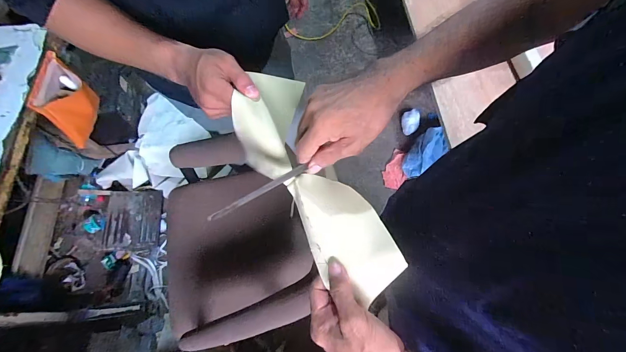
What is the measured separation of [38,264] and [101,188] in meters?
0.395

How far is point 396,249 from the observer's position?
12.72 inches

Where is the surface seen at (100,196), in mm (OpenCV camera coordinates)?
(-1052, 101, 1461)

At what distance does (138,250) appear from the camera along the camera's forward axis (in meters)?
1.355

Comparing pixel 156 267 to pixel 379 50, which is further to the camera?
pixel 379 50

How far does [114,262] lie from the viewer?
4.390ft

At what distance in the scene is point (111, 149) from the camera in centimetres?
148.8

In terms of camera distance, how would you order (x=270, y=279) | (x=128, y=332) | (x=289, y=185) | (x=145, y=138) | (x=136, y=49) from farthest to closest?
(x=145, y=138) > (x=128, y=332) > (x=270, y=279) > (x=136, y=49) > (x=289, y=185)

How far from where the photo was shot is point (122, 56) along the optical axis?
1.424ft

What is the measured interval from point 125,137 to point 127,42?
1.301 m

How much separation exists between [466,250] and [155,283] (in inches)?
55.30

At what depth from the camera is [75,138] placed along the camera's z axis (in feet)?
2.988

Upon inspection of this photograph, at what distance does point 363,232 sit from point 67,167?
101.4 centimetres

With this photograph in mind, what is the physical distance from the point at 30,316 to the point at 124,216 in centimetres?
46.3

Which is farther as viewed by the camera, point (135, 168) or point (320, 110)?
point (135, 168)

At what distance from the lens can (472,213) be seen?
0.270 meters

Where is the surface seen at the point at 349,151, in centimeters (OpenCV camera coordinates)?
(4.0, -2.7, 32.8)

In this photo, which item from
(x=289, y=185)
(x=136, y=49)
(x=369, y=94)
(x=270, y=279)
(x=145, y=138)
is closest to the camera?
(x=369, y=94)

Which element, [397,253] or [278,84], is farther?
[278,84]

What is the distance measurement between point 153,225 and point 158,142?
39.4cm

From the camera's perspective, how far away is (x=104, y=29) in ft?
1.287

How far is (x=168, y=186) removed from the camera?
147.4cm

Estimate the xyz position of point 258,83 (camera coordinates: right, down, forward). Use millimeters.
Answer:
(-83, -140, 445)
